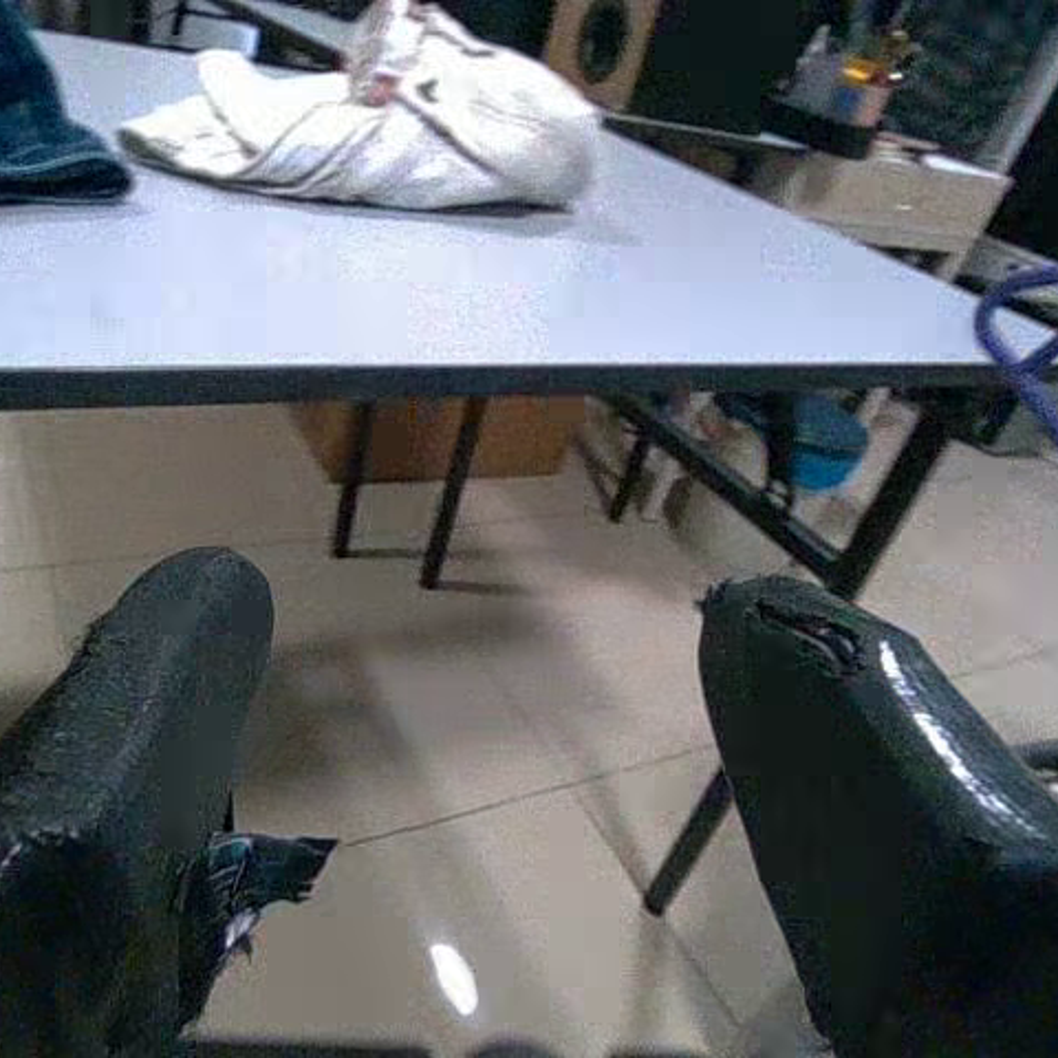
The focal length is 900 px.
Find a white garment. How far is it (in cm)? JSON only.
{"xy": [479, 126], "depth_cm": 54.4}
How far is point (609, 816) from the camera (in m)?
1.11
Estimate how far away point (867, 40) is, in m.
1.38
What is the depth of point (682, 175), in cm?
87.1
